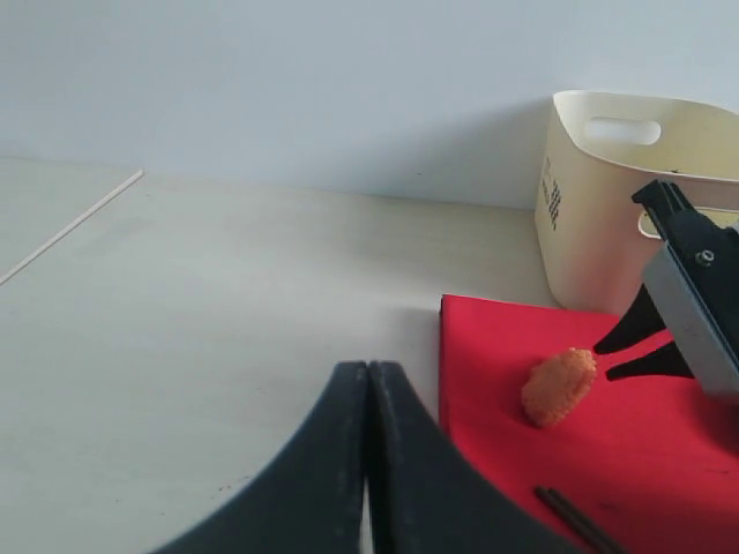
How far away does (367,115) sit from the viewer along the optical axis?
65.6cm

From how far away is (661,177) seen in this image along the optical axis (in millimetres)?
409

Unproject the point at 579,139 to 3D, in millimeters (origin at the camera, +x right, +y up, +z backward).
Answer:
(232, 123, -627)

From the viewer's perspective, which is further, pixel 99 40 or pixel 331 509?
pixel 99 40

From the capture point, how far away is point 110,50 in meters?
0.664

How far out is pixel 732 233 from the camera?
0.255 metres

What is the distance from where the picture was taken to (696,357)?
9.69 inches

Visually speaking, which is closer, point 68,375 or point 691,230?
point 691,230

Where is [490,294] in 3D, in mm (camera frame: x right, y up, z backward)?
(113, -40, -522)

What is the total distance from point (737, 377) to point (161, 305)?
0.410 meters

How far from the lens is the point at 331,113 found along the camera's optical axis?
26.02 inches

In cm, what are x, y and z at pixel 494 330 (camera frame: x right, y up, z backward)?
(10.1, -6.3, -45.1)

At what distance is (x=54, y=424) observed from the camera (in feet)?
1.203

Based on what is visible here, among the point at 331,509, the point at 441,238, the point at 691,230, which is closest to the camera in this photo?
the point at 331,509

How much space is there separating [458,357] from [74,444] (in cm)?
26.0

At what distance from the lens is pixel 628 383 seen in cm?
41.4

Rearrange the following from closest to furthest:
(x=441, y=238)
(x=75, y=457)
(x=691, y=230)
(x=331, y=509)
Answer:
(x=331, y=509), (x=691, y=230), (x=75, y=457), (x=441, y=238)

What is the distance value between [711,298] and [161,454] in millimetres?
309

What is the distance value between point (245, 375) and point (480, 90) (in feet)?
1.323

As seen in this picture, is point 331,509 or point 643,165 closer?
point 331,509

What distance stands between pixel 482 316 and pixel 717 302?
23.3 cm

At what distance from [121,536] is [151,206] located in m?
0.415

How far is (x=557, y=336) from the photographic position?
17.71 inches
